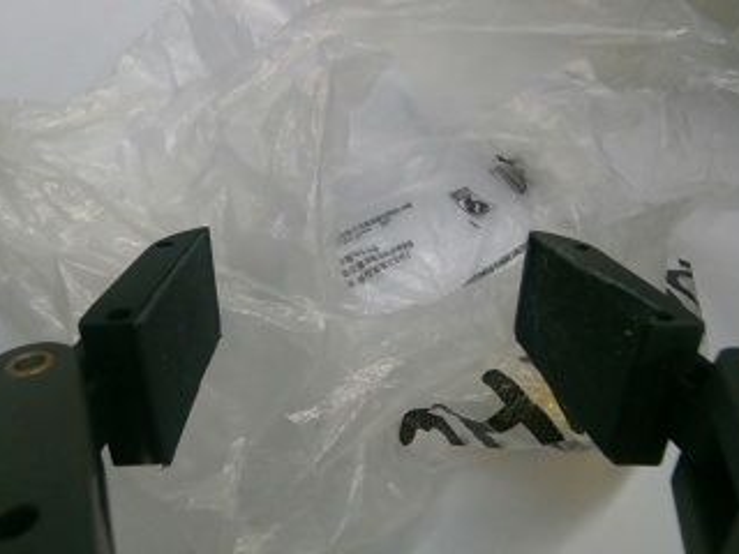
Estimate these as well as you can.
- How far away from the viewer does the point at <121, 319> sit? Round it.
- around 0.07 m
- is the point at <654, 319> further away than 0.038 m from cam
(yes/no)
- yes
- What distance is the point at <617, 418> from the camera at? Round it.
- around 0.08 m
